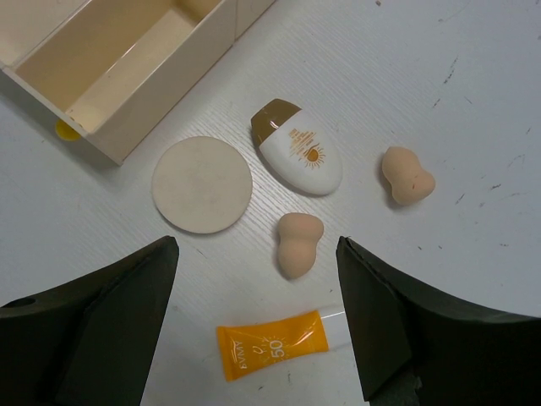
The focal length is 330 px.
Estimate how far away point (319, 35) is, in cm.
34.4
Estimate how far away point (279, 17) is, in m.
0.341
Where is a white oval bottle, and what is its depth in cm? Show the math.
Pixel: (290, 139)
Edges: (263, 107), (332, 190)
Span in the image = sqrt((332 - 263)**2 + (190 - 107)**2) = 108 px
Real span ~ 9.9 cm
Depth = focal length * real span / span in the image = 330 * 9.9 / 108 = 30.2 cm
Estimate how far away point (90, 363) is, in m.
0.078
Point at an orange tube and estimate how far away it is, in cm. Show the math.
Pixel: (250, 348)
Edges: (221, 354), (325, 333)
Span in the image = sqrt((325 - 221)**2 + (354 - 333)**2) = 106 px
Real span ~ 8.7 cm
Depth = focal length * real span / span in the image = 330 * 8.7 / 106 = 27.1 cm
